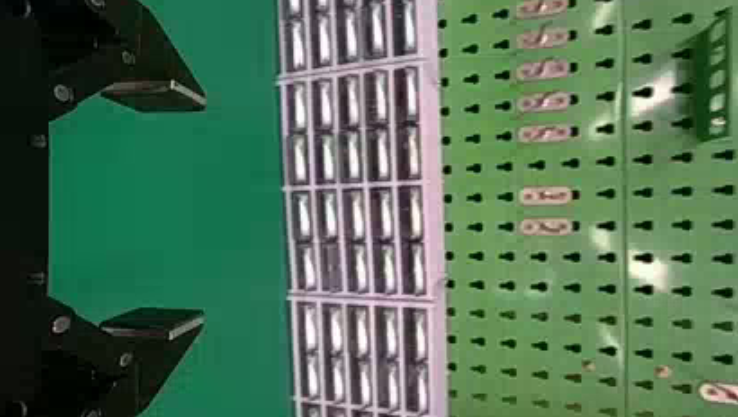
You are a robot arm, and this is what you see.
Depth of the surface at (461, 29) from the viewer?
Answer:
64.9 centimeters
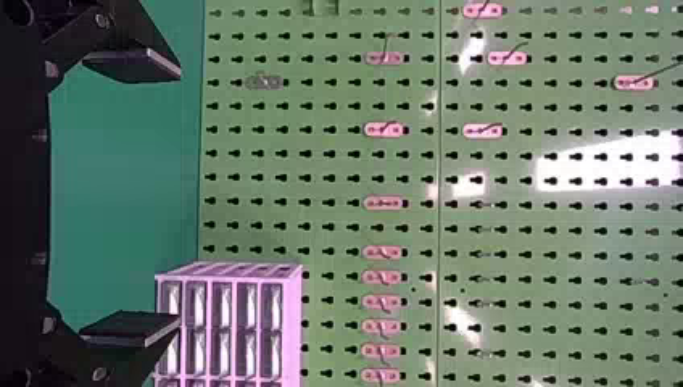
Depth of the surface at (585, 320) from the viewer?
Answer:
68.8 centimeters
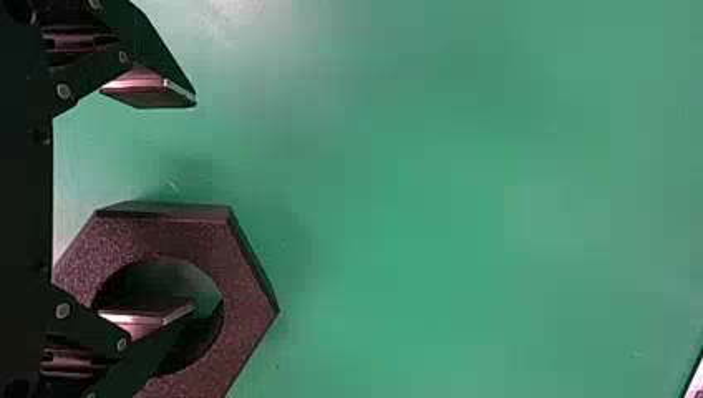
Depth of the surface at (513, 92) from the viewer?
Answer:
25.0 centimeters
